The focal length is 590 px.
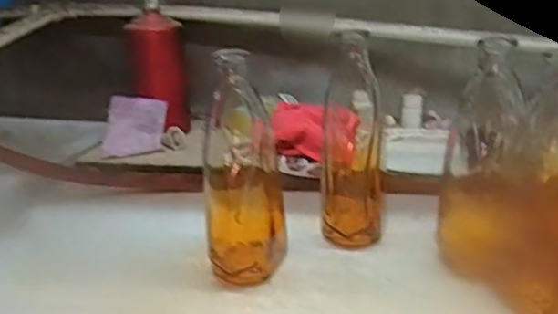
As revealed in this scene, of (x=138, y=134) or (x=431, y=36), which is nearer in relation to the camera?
(x=431, y=36)

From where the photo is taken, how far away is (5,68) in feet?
3.50

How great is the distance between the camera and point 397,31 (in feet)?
2.71

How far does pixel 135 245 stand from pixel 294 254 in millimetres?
172

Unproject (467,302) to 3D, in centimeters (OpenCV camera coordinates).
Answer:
(16.8, 13.0, 52.2)

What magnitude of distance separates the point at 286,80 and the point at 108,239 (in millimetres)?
494

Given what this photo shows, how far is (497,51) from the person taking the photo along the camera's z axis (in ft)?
1.64

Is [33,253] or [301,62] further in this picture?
[301,62]

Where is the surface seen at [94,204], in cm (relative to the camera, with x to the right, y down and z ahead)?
(-22.4, 5.7, 71.1)

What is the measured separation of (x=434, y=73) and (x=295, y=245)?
1.282 feet

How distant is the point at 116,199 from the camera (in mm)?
739

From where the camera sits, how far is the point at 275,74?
3.325 feet

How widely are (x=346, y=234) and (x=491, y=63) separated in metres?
0.23

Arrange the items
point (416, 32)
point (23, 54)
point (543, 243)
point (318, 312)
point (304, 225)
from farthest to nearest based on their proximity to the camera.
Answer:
point (23, 54) → point (416, 32) → point (304, 225) → point (318, 312) → point (543, 243)

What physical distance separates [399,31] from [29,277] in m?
0.57

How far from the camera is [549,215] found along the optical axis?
47.1cm

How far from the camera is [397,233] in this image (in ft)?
2.11

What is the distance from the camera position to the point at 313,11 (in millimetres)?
941

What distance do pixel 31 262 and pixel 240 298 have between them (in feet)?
0.73

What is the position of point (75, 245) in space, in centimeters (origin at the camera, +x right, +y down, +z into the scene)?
(-21.5, 9.4, 61.8)

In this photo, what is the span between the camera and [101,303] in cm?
55.6

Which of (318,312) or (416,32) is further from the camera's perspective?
(416,32)

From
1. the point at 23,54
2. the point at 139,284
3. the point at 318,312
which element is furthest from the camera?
the point at 23,54
